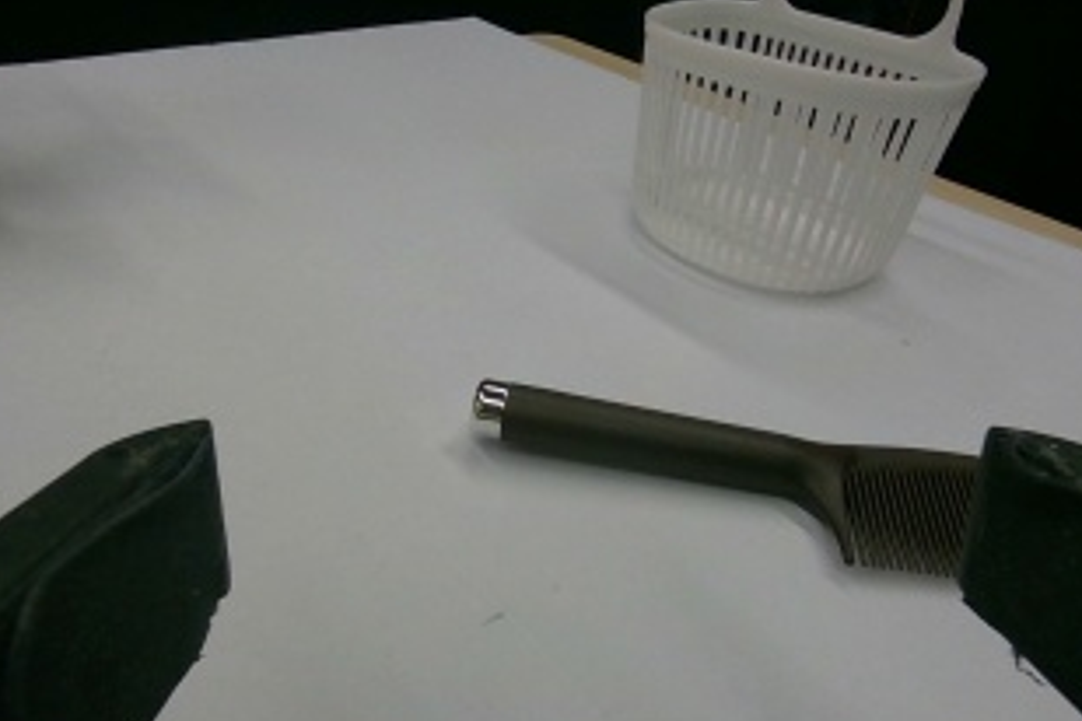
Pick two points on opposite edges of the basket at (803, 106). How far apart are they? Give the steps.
Physical size ≈ 12.4 cm
Edges: (639, 138), (947, 138)
Size in the image = 947 - 639 = 308 px
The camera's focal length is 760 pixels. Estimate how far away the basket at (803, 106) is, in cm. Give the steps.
Depth = focal length * physical size / size in the image = 760 * 12.4 / 308 = 30.6 cm
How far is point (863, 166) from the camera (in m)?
0.293
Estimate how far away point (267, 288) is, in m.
0.312
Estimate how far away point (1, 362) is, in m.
0.262
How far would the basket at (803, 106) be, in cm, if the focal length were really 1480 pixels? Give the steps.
Depth = focal length * physical size / size in the image = 1480 * 12.4 / 308 = 59.6 cm
